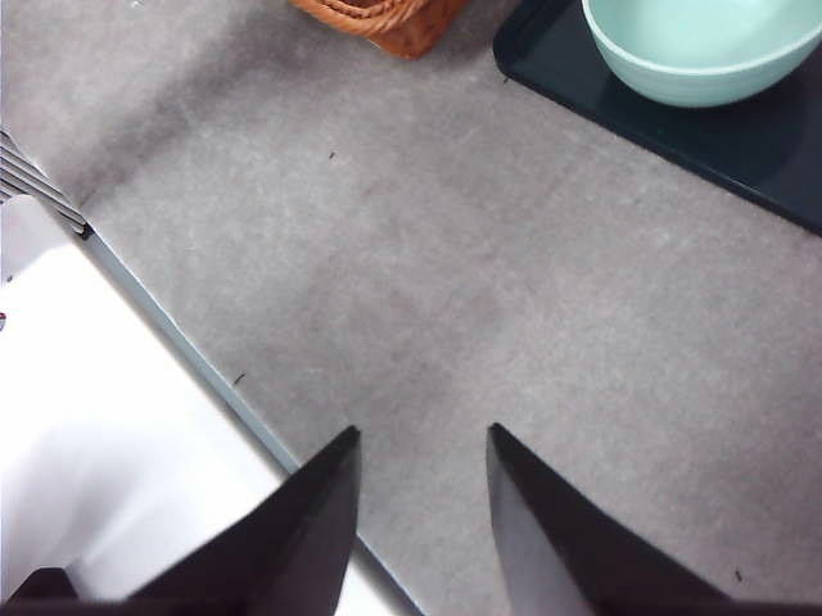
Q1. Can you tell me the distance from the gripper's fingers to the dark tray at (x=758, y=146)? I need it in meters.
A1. around 0.265 m

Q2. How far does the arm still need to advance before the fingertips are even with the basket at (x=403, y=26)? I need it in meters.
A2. around 0.284 m

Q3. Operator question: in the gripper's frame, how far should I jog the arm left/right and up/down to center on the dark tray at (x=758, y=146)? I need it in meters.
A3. right: 0.170 m / up: 0.041 m

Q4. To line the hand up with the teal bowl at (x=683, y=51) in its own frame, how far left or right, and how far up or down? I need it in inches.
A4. right: 5.8 in / up: 3.4 in

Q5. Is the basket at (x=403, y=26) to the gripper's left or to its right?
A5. left

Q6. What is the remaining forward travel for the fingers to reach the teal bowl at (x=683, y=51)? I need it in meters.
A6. around 0.251 m

